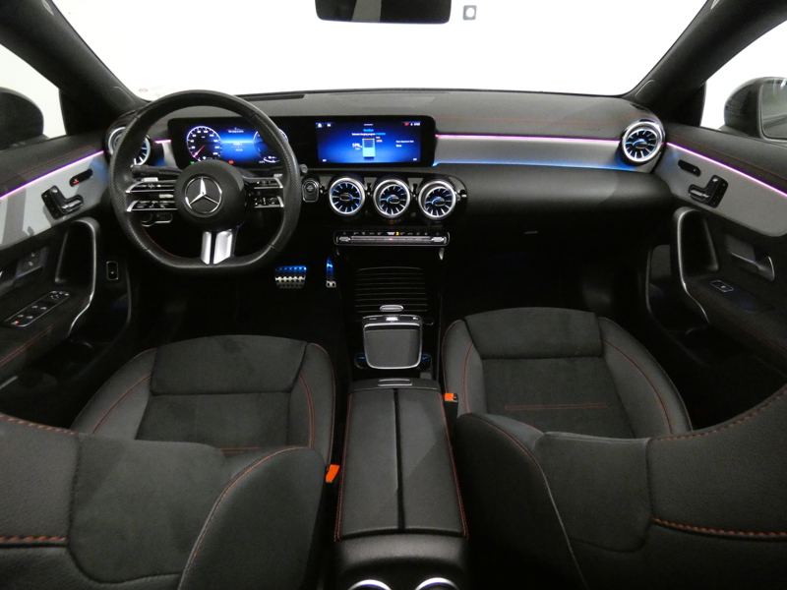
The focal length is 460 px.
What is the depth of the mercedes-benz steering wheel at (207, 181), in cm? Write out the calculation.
Edges: (108, 182), (301, 182)
Actual size ≈ 38.3 cm
Size in the image = 301 − 108 = 193 px
Distance = focal length × actual size / size in the image = 460 × 38.3 / 193 = 91.3 cm
